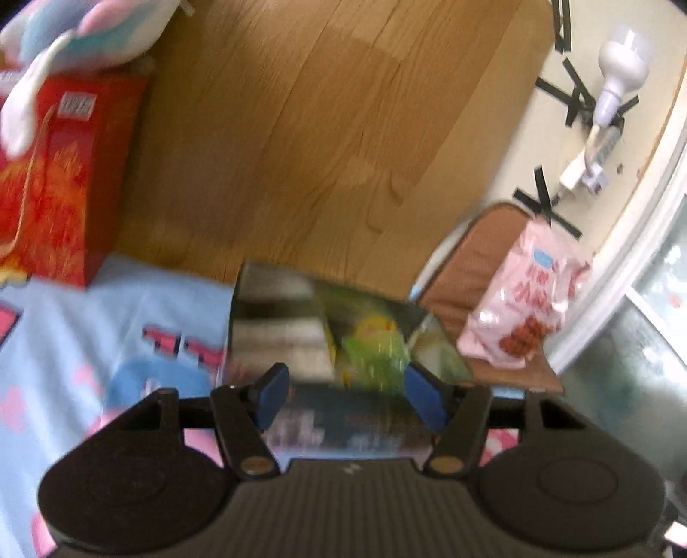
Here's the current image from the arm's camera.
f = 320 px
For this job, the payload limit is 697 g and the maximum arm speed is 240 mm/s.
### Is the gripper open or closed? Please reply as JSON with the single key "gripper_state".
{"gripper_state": "open"}

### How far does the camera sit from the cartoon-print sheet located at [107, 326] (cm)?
around 21.5 centimetres

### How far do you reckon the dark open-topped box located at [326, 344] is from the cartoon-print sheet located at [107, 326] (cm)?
around 19.6 centimetres

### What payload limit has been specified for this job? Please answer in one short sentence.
The specified payload limit is 697 g.

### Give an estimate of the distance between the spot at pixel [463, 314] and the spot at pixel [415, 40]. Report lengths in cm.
around 40.9 centimetres

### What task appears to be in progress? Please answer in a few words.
Possibly packing or unpacking snack packets.

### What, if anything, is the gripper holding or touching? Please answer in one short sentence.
The gripper does not appear to be holding anything.

